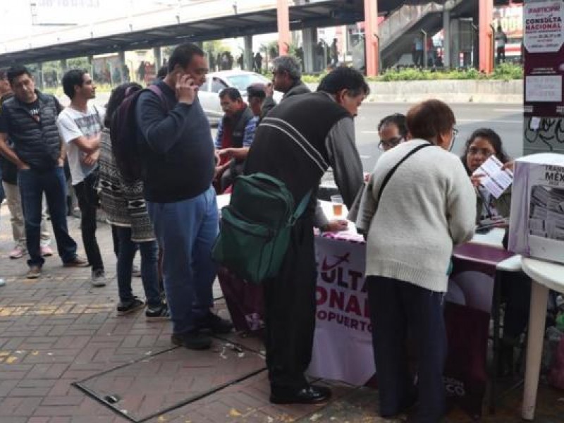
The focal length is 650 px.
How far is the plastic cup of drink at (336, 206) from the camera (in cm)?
399.2
